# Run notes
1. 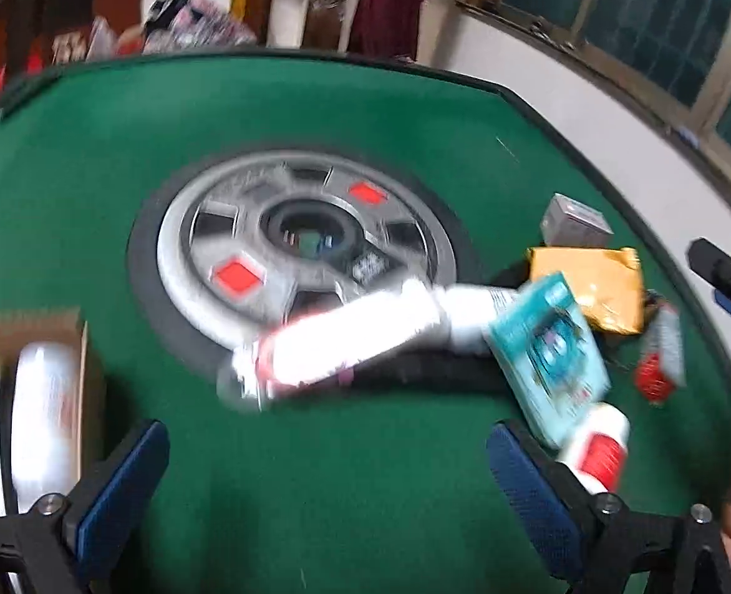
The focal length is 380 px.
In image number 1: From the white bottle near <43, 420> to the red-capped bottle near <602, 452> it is 23.9 centimetres.
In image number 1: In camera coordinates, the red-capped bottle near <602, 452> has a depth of 14.9 centimetres.
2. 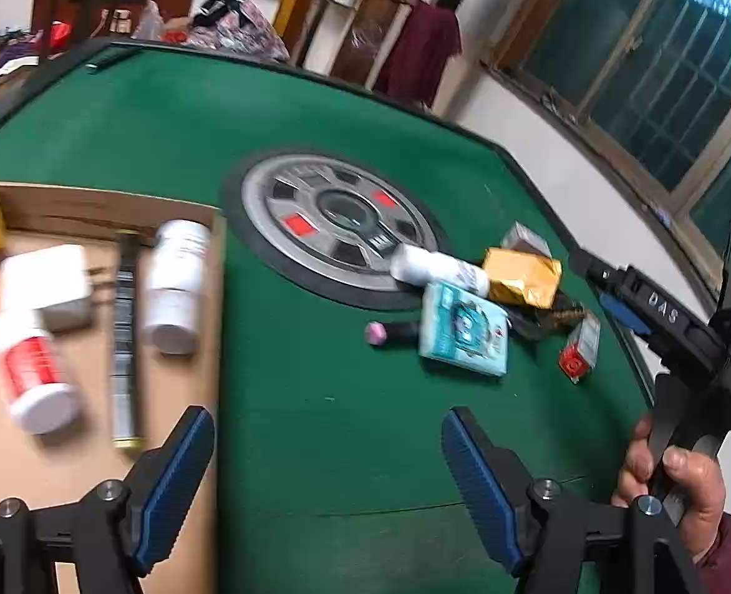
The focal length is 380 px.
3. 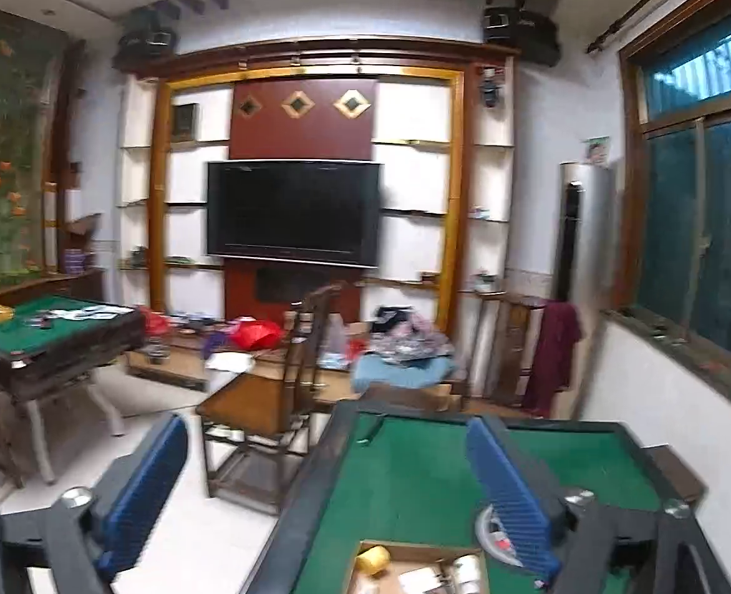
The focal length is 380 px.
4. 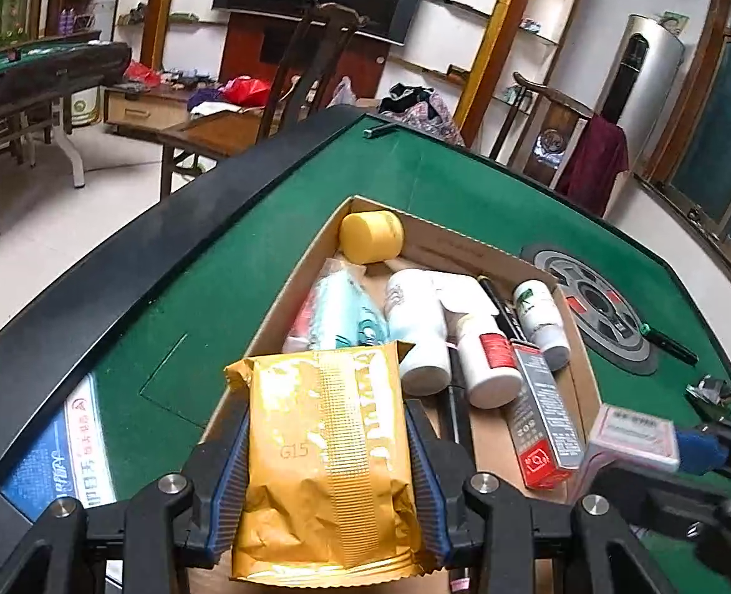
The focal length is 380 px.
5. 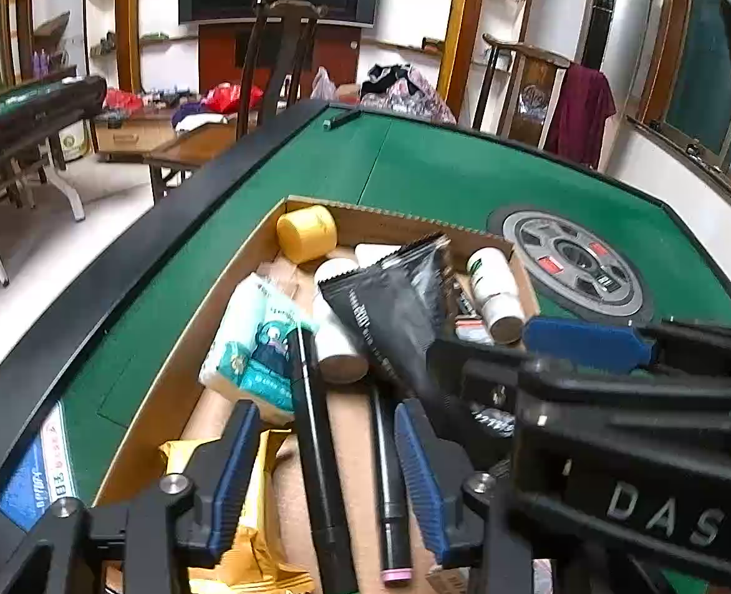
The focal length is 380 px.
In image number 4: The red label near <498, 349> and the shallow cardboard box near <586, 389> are 8.5 centimetres apart.
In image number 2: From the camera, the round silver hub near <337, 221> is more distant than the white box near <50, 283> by 18.9 centimetres.
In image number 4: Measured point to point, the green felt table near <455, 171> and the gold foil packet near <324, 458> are 61.0 centimetres apart.
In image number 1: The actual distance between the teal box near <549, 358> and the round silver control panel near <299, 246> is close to 15.6 centimetres.
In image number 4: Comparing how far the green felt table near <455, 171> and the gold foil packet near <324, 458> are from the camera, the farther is the green felt table.
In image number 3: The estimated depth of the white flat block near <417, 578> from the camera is 47.2 centimetres.
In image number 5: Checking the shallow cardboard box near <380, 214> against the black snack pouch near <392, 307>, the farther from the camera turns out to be the shallow cardboard box.
